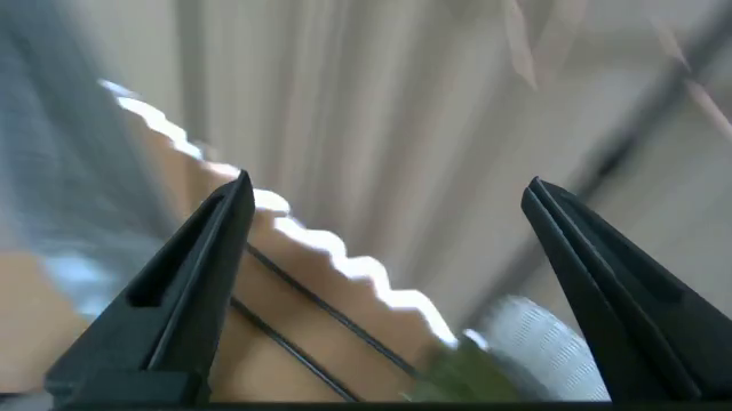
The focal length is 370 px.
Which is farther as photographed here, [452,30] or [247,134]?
[247,134]

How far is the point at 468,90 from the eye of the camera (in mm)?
724

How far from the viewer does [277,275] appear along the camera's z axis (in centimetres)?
105.1

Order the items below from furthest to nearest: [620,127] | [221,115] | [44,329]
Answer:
[221,115] > [44,329] > [620,127]

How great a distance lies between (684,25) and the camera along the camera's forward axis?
52.2cm

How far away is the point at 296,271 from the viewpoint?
1075 mm

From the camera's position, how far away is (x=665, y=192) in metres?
0.65

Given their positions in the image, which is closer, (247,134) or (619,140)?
(619,140)

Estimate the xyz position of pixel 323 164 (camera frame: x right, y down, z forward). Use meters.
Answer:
(-0.107, -0.116, 0.996)

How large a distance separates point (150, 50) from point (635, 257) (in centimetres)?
127.7

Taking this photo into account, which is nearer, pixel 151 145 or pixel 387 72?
pixel 387 72

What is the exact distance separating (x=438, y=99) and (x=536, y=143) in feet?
0.68

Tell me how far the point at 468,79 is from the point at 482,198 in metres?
0.26

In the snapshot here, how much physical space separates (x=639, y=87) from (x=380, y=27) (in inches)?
18.23

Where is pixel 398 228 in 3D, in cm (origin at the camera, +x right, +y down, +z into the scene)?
(9.7, 5.6, 102.4)

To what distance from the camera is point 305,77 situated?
0.89 meters

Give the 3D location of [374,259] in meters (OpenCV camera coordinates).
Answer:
(0.034, 0.155, 1.125)

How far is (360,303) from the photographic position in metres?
1.04

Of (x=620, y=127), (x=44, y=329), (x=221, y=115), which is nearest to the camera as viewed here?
(x=620, y=127)

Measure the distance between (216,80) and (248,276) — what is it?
552 millimetres

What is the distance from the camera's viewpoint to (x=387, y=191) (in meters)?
0.94

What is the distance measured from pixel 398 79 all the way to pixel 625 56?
0.39 m

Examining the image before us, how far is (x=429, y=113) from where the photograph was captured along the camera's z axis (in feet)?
2.55
